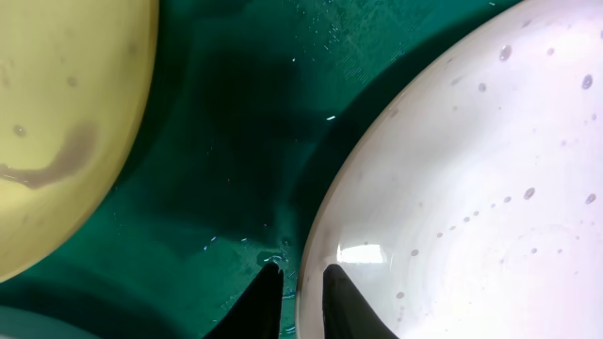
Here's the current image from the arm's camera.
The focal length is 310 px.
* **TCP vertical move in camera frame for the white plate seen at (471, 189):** up
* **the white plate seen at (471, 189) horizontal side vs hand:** right
